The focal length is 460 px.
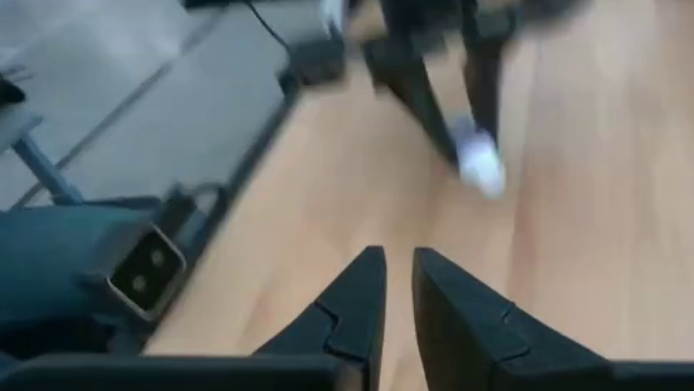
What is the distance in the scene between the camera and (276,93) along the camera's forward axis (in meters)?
0.439

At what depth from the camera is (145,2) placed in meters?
3.129

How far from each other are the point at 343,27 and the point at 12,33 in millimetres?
3807

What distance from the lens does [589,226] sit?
0.250m

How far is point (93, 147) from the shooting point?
1953mm

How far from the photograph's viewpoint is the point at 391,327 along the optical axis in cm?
23.9

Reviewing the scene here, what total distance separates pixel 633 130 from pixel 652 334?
0.145m

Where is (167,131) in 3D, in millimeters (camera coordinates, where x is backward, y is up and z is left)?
(-1893, 261, 729)

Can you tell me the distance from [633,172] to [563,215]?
2.10 inches

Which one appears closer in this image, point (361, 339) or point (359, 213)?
point (361, 339)

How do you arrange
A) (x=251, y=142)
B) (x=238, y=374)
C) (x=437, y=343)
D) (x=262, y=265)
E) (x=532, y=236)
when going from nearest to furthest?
(x=238, y=374)
(x=437, y=343)
(x=532, y=236)
(x=262, y=265)
(x=251, y=142)

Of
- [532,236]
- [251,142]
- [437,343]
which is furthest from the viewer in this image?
[251,142]

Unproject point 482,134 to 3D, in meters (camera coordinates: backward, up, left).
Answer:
(-0.265, 0.036, -0.079)

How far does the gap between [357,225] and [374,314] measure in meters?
0.222

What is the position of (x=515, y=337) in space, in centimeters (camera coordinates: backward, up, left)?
(-6.4, -2.0, -2.4)

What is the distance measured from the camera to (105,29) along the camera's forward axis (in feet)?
9.677

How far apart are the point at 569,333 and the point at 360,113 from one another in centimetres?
23.1

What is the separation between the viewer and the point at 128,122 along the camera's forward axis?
202.6 cm

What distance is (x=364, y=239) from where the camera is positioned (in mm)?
285

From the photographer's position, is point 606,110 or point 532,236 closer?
point 532,236

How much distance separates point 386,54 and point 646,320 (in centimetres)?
18.6

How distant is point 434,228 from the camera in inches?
10.90

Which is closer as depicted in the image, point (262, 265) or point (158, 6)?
point (262, 265)
